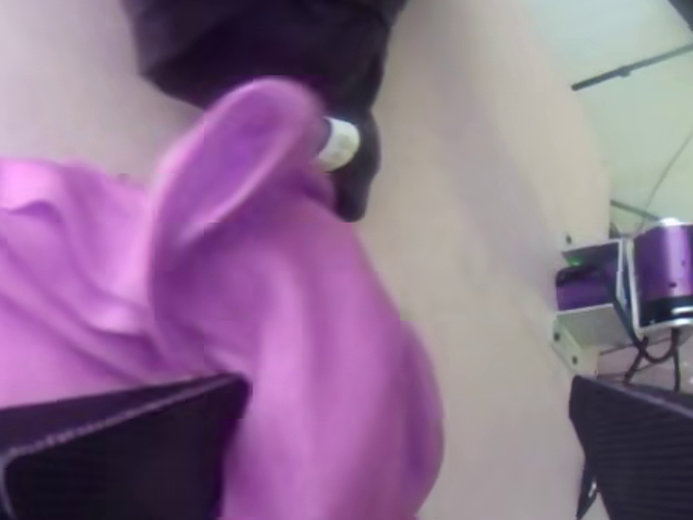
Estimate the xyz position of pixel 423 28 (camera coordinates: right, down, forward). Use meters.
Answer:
(0.049, -0.157, 0.331)

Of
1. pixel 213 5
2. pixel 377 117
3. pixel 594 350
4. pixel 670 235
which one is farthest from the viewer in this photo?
pixel 594 350

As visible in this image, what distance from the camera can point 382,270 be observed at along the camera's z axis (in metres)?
0.261

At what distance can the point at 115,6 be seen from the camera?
0.177 meters

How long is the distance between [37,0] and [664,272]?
41.6 centimetres

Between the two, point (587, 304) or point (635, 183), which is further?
point (635, 183)

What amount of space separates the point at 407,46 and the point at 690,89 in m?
1.621

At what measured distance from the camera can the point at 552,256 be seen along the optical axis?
412 mm

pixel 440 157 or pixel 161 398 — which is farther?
pixel 440 157

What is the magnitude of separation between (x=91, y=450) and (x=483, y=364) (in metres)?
0.284

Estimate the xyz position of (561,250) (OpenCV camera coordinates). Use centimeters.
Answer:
(18.4, -0.8, 42.7)

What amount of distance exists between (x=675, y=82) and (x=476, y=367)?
65.01 inches

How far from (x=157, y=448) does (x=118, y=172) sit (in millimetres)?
128

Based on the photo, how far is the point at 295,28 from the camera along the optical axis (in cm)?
16.3

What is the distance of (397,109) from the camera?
29.4 cm

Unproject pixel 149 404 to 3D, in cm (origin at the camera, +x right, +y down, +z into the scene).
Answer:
(-2.9, 2.1, 7.2)

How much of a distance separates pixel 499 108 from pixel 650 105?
1.539m

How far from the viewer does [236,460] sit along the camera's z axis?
10.5 centimetres

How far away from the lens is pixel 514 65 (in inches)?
16.95

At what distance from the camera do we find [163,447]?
7.4 centimetres

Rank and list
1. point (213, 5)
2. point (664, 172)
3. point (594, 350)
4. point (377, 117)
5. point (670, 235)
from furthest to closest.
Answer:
1. point (664, 172)
2. point (594, 350)
3. point (670, 235)
4. point (377, 117)
5. point (213, 5)

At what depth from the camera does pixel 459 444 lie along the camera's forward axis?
281 mm

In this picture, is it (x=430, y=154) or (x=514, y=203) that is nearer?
(x=430, y=154)
